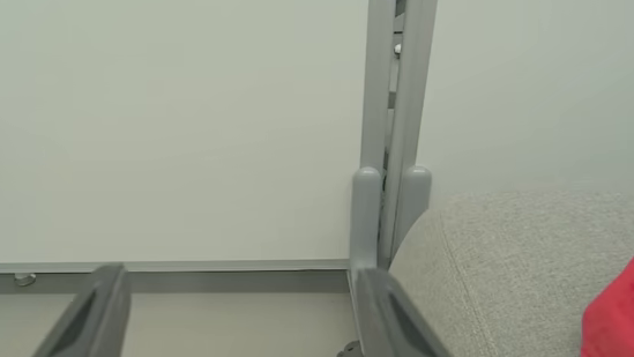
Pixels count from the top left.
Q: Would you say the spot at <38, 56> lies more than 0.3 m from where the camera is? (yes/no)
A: Yes
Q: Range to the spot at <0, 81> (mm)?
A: 743
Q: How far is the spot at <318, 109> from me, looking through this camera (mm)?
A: 795
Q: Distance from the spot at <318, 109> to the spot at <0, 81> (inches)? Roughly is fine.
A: 17
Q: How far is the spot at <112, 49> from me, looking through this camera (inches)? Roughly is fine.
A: 29
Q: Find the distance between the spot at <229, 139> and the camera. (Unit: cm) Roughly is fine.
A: 80
